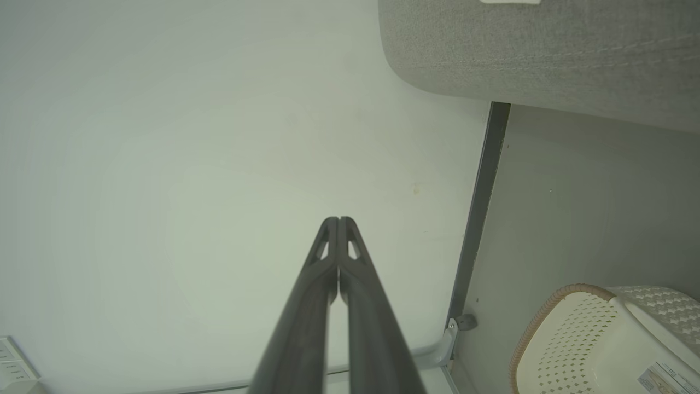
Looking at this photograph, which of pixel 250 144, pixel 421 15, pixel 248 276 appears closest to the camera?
pixel 421 15

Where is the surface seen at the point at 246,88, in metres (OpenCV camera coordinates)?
(-0.195, -0.239, 0.496)

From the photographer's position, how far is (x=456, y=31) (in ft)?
0.711

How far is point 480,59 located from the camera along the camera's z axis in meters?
0.210

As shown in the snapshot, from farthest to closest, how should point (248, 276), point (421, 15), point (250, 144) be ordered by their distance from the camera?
point (248, 276) → point (250, 144) → point (421, 15)

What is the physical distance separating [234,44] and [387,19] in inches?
10.90

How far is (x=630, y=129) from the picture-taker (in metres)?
0.376

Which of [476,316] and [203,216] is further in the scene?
[476,316]

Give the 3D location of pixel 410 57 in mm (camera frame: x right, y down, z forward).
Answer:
(75, -196, 326)

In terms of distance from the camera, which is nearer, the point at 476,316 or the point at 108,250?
the point at 108,250

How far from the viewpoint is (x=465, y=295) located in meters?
0.869

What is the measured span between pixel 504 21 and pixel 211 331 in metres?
0.899

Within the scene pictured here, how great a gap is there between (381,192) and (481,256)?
0.375 meters

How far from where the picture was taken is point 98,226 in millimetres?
551

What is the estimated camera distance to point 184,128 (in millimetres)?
505

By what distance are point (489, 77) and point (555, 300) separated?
0.330m

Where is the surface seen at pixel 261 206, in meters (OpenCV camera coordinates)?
(-0.204, -0.023, 0.616)

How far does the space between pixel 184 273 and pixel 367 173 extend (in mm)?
516

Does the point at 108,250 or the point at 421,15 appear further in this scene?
the point at 108,250

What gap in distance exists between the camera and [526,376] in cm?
46.7

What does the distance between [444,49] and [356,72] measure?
1.004 feet

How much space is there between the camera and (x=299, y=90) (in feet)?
1.688

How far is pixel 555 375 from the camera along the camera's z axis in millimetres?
465
